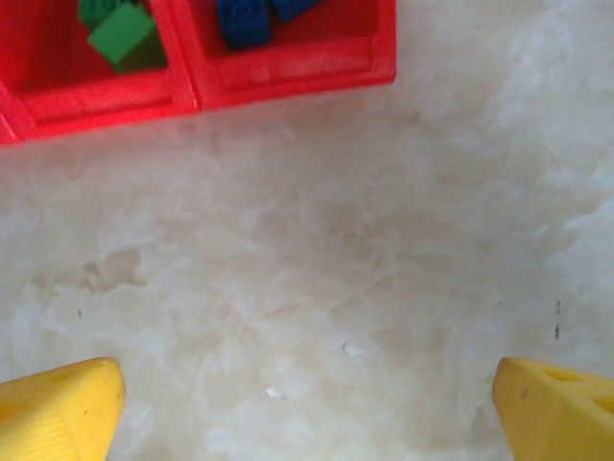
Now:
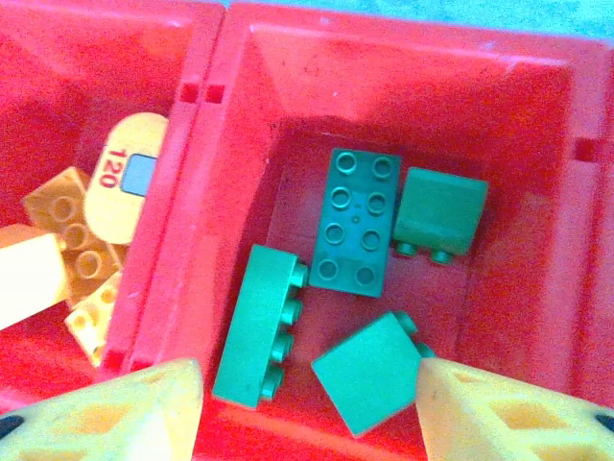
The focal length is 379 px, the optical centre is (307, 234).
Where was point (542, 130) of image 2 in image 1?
out of view
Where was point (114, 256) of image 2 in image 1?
out of view
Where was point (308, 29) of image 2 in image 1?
out of view
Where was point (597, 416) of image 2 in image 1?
on the gripper
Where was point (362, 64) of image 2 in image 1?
out of view
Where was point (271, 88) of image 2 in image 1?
out of view
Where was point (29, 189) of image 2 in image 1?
out of view
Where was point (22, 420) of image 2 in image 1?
on the gripper
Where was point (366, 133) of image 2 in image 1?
out of view
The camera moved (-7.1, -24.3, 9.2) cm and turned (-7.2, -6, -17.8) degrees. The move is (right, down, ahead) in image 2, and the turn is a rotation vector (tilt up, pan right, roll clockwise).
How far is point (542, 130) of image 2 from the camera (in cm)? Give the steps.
In image 1: out of view, so can't triangulate
Depth by eye: about 12.0 cm
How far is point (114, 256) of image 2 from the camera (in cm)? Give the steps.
In image 1: out of view, so can't triangulate
Depth by eye: about 17.5 cm
